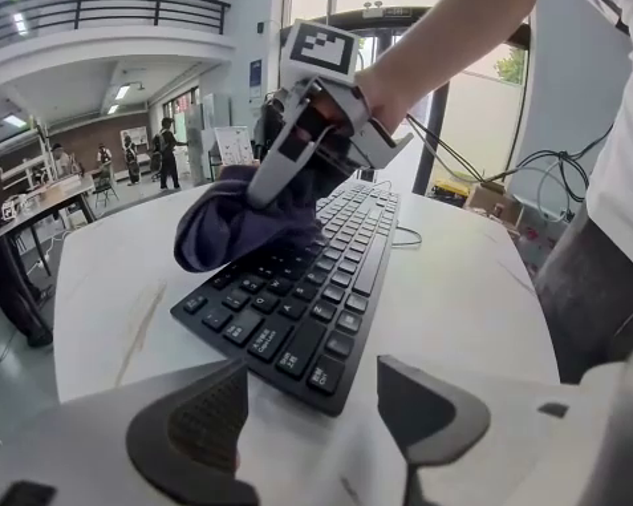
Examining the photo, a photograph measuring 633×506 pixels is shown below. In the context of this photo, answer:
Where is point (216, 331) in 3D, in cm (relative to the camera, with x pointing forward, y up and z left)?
(10.6, -4.6, 5.9)

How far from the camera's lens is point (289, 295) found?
0.137 metres

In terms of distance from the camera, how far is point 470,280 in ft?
0.665

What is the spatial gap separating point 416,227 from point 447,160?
8.720 feet

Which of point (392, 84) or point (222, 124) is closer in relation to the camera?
point (392, 84)

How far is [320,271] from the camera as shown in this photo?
0.163 meters

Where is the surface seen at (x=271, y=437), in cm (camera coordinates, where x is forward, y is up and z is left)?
(7.8, -9.5, 2.3)

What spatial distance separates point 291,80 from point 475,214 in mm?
505

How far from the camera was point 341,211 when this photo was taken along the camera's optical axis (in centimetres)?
28.7

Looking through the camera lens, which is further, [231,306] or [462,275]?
[462,275]

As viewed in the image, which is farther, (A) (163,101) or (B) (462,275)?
(A) (163,101)

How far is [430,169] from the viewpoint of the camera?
233.9 centimetres

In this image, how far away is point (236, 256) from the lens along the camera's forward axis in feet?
0.577

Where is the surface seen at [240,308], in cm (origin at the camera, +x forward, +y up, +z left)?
(12.1, -3.6, 4.9)

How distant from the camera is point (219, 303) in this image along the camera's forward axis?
0.124m

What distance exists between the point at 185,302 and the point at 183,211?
0.271 metres

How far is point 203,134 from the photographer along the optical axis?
3208 millimetres

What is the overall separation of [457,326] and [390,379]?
117 mm

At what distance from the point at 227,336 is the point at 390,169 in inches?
120.53

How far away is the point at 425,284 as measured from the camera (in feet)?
0.633

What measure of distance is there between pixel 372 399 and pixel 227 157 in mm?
485

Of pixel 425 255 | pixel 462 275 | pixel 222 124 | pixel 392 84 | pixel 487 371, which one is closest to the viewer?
pixel 487 371

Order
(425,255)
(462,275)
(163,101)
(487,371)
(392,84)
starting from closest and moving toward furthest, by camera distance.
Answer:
(487,371), (392,84), (462,275), (425,255), (163,101)
